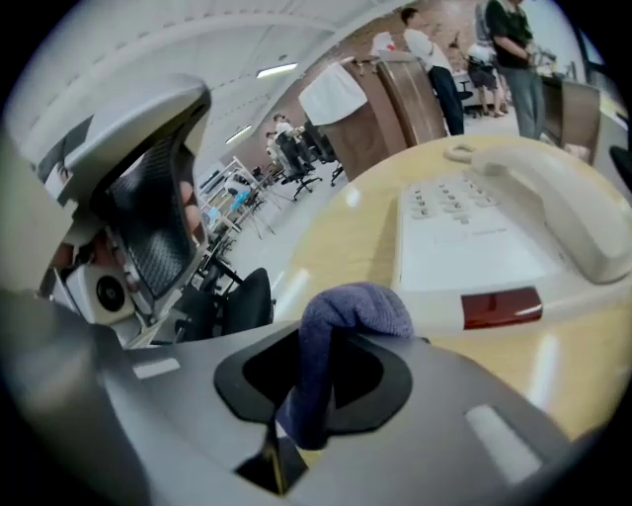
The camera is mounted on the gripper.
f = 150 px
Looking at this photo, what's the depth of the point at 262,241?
2.52m

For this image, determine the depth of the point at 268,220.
3.02m

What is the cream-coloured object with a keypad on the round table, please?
It is a corded desk telephone with a handset.

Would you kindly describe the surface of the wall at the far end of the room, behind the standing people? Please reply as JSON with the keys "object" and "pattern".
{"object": "far wall", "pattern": "reddish-brown brick"}

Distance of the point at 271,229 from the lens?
2.53m

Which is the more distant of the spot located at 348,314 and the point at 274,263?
the point at 274,263

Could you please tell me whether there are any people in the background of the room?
Yes, several people can be seen in the background.

